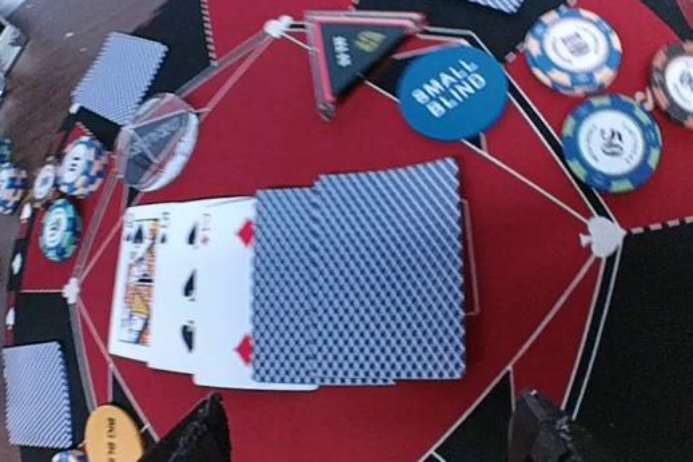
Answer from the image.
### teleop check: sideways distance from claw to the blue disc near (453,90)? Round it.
right by 4 cm

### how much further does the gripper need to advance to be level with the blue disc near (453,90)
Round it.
13 cm

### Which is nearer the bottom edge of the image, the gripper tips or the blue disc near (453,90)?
the gripper tips

